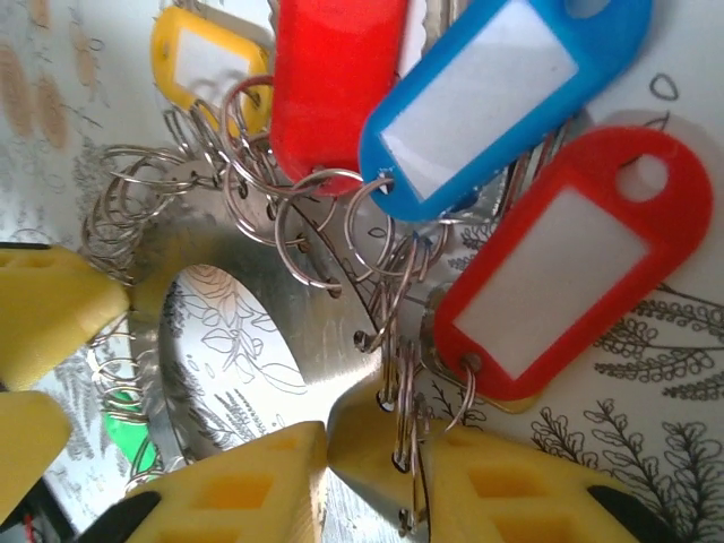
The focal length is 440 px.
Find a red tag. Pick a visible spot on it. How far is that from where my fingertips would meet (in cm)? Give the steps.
Where the fingertips would meet: at (370, 439), depth ≈ 9.3 cm
Red tag: at (596, 234), depth ≈ 6.2 cm
Ahead = object depth - fingertip depth = 6.2 - 9.3 = -3.1 cm
Right of the fingertips ≈ 3.1 cm
Down from the fingertips ≈ -4.1 cm
Total distance = √(ahead² + right² + down²) = √((-3.1)² + 3.1² + (-4.1)²) = 6.0 cm
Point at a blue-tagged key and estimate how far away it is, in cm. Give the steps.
Position in the image: (518, 65)
Edges: (450, 27), (543, 136)
Size in pixels = √((543 - 450)² + (136 - 27)²) = 143 px
Actual size ≈ 2.2 cm
Distance = focal length · actual size / size in pixels = 440 · 2.2 / 143 = 6.8 cm
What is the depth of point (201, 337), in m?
0.145
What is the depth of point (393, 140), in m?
0.076
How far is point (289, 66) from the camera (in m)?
0.080
